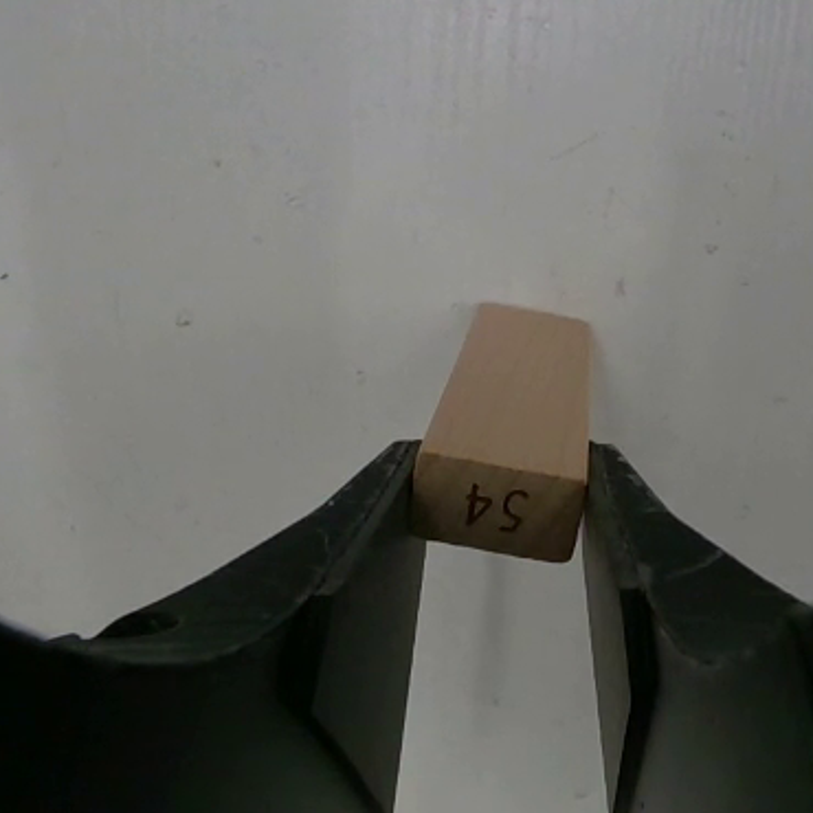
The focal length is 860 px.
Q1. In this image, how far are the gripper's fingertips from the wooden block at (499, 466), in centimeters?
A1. 2.7 cm, roughly.

